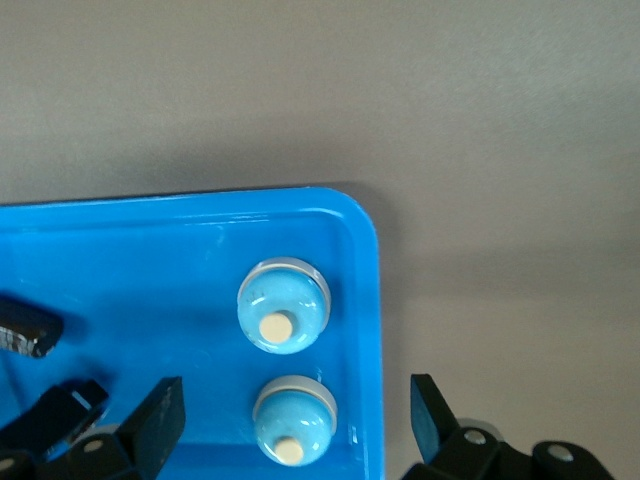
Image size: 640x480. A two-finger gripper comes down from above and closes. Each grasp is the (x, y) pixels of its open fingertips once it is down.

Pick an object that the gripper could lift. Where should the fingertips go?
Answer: [[226, 276], [344, 323]]

